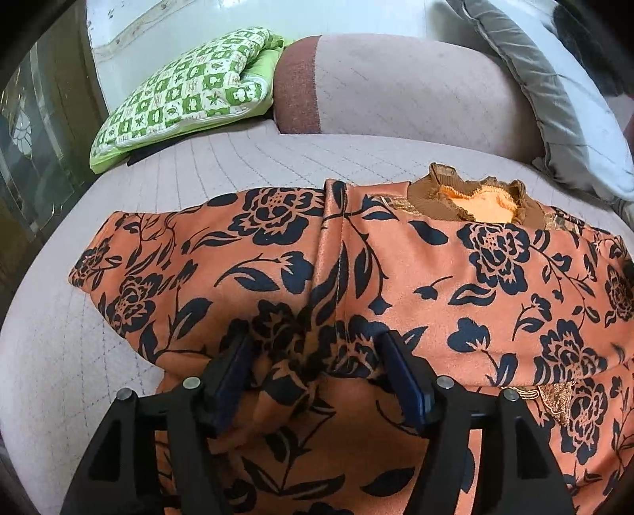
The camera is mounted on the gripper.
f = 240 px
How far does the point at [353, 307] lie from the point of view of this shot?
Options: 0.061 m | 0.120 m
0.120 m
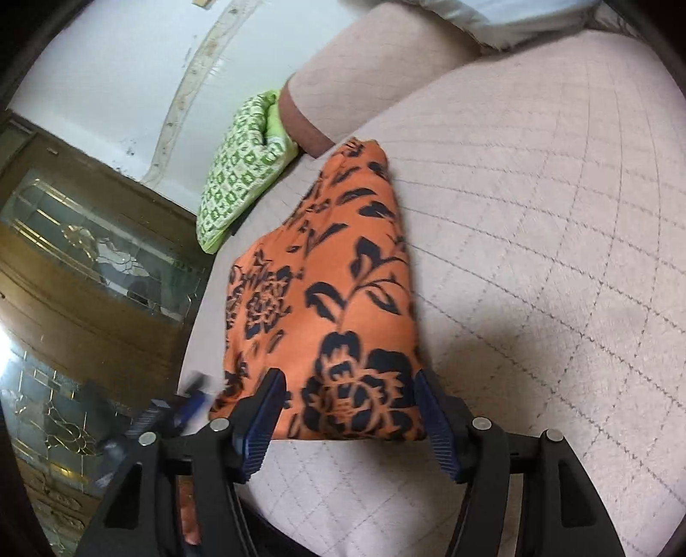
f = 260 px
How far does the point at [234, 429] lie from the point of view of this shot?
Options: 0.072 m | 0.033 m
0.072 m
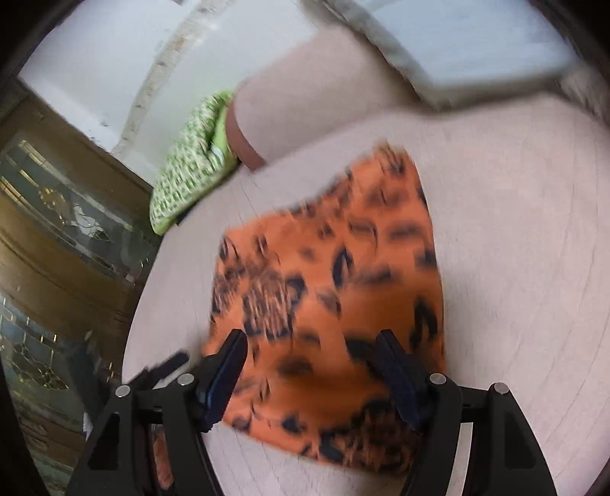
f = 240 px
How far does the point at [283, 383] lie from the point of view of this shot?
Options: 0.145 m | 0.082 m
0.145 m
